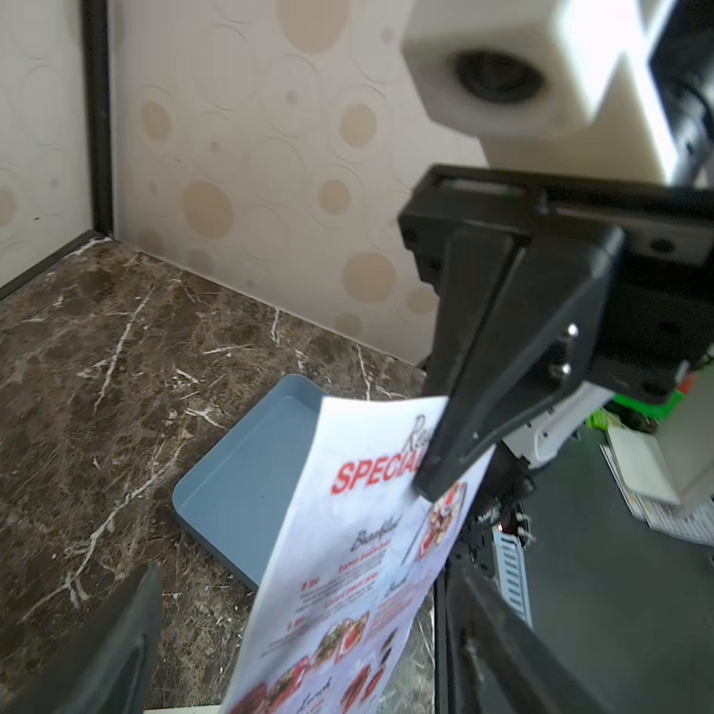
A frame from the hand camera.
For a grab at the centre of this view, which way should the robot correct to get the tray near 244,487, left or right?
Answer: left
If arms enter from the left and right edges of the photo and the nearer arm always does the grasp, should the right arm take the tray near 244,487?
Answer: no
